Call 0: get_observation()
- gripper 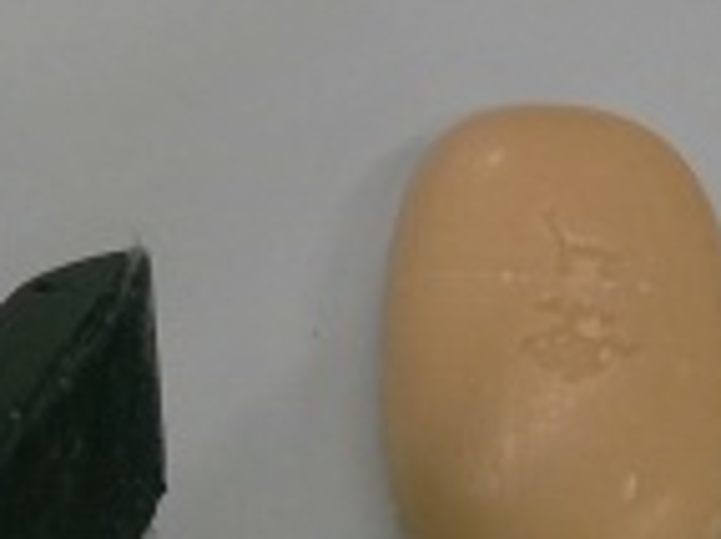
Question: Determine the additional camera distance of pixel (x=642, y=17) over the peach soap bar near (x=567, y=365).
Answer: 7.3 cm

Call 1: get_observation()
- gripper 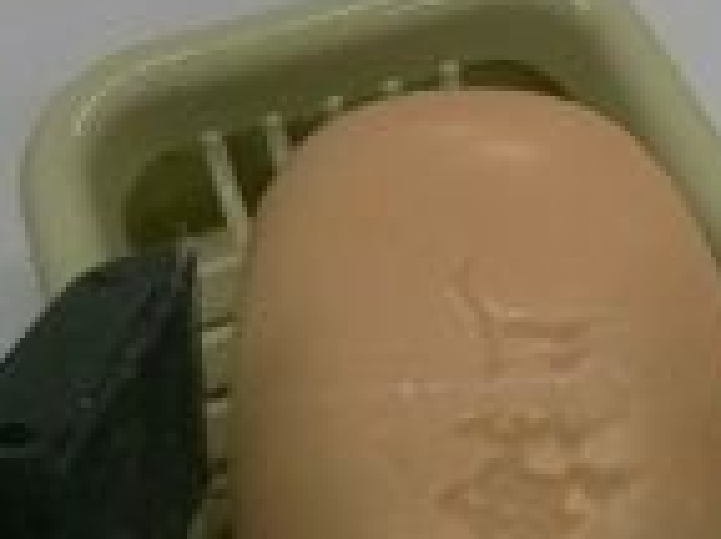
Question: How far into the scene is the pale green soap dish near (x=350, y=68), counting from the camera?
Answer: 14.5 cm

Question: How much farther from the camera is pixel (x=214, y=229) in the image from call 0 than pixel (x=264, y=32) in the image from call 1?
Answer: 5.8 cm

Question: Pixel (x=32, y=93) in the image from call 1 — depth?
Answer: 17.5 cm

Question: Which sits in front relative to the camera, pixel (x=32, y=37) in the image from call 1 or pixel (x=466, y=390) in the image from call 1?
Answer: pixel (x=466, y=390) in the image from call 1

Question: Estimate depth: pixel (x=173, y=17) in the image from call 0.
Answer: 22.6 cm

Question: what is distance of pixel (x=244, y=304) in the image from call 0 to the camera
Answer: 19.1 cm

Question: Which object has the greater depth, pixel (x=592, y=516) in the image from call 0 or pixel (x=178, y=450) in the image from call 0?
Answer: pixel (x=178, y=450) in the image from call 0

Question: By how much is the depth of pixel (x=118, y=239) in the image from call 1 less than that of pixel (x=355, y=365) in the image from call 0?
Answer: 4.8 cm

